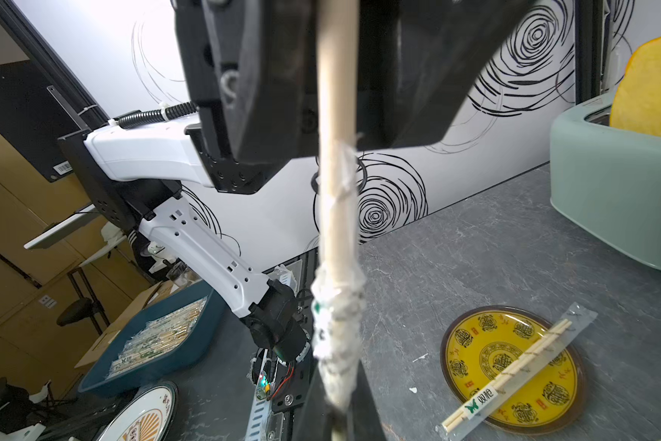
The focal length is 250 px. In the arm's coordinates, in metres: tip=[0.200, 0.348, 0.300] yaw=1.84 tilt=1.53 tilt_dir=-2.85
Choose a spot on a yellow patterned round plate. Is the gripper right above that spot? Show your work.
Yellow patterned round plate: at (490, 335)
Spot straight below the gripper: below the image
Error right in the image ≈ 0.108 m
Error up in the image ≈ 0.188 m
Image right, in the arm's axes = (cos(yaw), sin(yaw)) = (cos(1.84), sin(1.84)) = (-0.266, 0.964)
Image up, in the arm's axes = (-sin(yaw), cos(yaw)) = (-0.964, -0.266)
Move = error right × image right + error up × image up = 0.108 × (-0.266, 0.964) + 0.188 × (-0.964, -0.266) = (-0.210, 0.054) m
New position = tip + move = (0.200, 0.348) + (-0.210, 0.054) = (-0.010, 0.402) m
Distance to move = √((-0.210)² + 0.054²) = 0.217 m
Lined up (within 0.02 m)? 0.217 ≥ 0.02, so no
